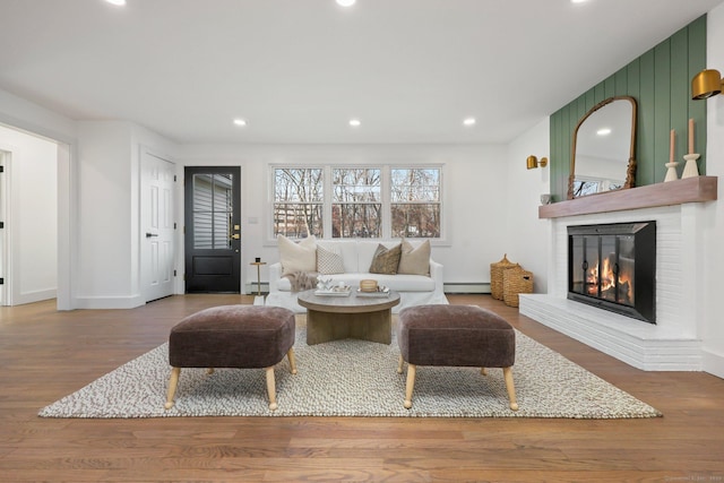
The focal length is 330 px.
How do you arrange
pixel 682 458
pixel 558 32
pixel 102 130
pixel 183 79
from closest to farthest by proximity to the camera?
1. pixel 682 458
2. pixel 558 32
3. pixel 183 79
4. pixel 102 130

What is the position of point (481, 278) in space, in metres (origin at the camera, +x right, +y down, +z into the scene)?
(1.93, 0.61, 5.33)

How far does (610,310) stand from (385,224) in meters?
3.15

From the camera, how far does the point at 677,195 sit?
7.61ft

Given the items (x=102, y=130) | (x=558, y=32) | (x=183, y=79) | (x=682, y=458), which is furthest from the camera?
(x=102, y=130)

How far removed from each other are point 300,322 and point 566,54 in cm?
352

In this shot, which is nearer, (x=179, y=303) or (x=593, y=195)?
(x=593, y=195)

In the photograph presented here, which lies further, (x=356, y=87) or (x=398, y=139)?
(x=398, y=139)

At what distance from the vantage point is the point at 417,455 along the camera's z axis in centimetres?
138

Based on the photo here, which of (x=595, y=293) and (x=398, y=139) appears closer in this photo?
(x=595, y=293)

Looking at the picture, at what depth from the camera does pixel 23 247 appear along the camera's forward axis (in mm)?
4645

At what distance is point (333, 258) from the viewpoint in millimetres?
4312

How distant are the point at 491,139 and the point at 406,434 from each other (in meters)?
4.71

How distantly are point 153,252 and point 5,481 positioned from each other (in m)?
3.98

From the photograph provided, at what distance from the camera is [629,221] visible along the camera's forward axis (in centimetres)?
281

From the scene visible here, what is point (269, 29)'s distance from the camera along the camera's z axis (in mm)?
2387

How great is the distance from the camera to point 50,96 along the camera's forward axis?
139 inches

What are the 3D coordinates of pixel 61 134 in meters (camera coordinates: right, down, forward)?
(-3.71, -1.33, 4.06)

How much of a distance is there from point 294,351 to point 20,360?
2008 mm

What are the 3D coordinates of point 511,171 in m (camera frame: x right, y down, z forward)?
(2.36, -1.11, 5.19)

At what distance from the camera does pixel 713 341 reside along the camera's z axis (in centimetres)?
220

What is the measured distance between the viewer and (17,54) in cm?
270

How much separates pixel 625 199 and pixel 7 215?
7.31 meters
